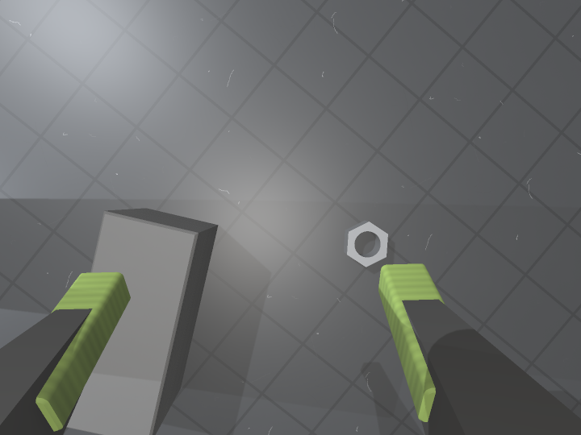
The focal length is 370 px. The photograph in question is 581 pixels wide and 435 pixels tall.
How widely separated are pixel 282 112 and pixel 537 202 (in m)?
0.184

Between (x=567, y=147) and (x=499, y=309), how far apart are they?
0.120 meters

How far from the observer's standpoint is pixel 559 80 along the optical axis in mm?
248

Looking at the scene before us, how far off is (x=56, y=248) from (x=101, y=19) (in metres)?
0.154

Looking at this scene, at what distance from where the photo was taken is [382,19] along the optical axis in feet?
0.799

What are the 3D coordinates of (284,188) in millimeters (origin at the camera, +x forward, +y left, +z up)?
(247, 4, 20)

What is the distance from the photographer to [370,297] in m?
0.252

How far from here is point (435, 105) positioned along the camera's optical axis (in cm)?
24.7

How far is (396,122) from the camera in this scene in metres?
0.247

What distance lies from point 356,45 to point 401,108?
0.051m

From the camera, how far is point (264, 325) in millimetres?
252

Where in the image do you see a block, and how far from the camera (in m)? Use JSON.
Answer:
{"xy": [149, 321], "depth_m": 0.189}

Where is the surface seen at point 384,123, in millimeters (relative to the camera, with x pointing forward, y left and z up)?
(247, -63, 63)

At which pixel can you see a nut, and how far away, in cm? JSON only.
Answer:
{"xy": [377, 249], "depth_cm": 24.2}

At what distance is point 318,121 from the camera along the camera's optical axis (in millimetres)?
246

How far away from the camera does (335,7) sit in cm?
24.2
